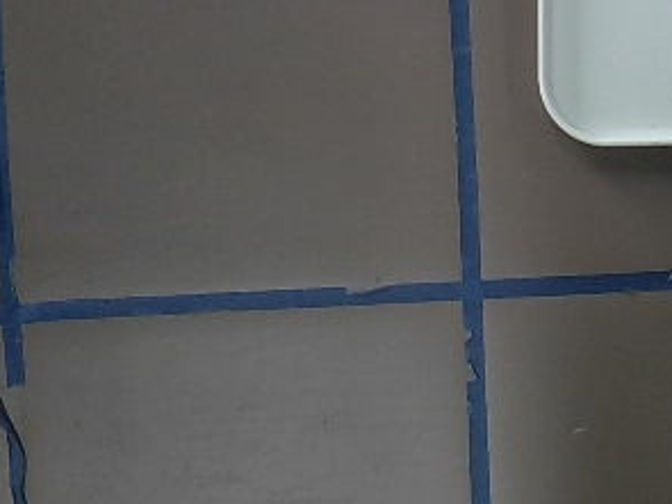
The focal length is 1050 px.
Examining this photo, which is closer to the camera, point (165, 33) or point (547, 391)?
point (547, 391)

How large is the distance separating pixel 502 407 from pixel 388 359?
6.3 cm

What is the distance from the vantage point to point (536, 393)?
52.7cm

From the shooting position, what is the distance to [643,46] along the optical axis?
1.707ft

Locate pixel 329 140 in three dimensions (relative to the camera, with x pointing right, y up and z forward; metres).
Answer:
(-0.003, 0.057, 0.547)

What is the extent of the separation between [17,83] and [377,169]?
192 mm

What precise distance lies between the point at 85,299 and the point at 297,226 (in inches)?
4.62

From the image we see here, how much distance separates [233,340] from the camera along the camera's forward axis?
1.814ft

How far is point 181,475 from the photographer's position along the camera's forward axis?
55.6 centimetres

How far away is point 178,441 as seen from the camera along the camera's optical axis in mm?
556

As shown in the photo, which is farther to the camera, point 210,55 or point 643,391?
point 210,55

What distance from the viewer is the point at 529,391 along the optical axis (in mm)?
527

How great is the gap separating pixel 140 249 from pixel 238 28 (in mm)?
124

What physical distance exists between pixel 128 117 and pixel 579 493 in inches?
11.88

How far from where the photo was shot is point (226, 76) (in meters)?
0.557

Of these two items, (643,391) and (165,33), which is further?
(165,33)

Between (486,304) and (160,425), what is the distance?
0.181 meters

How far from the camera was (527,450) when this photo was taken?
0.527m

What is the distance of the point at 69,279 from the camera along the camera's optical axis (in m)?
0.568

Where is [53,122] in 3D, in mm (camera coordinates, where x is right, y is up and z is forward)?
(-145, 66, 571)

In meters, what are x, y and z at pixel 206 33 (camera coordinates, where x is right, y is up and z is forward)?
(-0.065, 0.111, 0.559)
